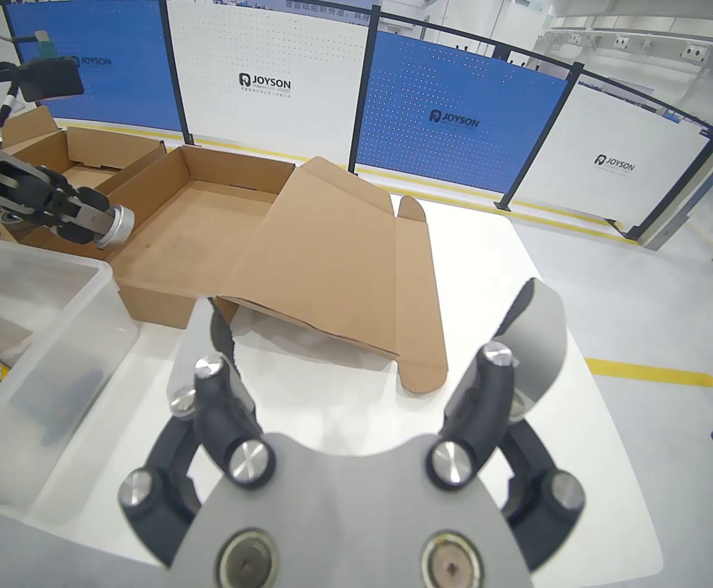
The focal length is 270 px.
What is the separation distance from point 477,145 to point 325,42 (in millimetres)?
1400

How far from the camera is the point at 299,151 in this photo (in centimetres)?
235.5

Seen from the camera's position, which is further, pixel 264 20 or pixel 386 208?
pixel 264 20

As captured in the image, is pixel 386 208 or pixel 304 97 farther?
pixel 304 97

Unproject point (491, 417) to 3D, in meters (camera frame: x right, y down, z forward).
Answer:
(0.034, 0.035, 0.067)

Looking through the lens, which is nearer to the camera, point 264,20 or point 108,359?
point 108,359

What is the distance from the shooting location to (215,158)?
0.47 meters

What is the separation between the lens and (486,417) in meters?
0.07

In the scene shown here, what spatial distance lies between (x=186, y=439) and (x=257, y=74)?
2581 mm

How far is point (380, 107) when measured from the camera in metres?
2.05

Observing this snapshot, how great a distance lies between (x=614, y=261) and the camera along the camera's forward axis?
2.10m

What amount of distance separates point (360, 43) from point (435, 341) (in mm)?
2264

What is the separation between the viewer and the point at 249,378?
0.27 meters

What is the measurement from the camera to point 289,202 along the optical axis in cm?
39.2

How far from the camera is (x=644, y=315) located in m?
1.67

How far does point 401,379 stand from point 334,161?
2446 mm

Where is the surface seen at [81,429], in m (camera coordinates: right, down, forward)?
(-0.246, 0.131, 0.214)

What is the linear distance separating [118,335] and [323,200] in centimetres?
31.9

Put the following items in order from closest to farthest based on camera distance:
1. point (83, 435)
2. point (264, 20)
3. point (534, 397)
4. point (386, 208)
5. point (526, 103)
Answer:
point (534, 397), point (83, 435), point (386, 208), point (264, 20), point (526, 103)

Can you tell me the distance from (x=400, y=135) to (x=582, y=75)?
1356 millimetres

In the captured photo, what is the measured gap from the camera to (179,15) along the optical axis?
168.9cm

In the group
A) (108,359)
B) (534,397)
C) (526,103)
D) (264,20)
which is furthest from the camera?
(526,103)

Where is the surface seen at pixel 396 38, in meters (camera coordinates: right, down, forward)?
(0.272, -1.673, 1.736)
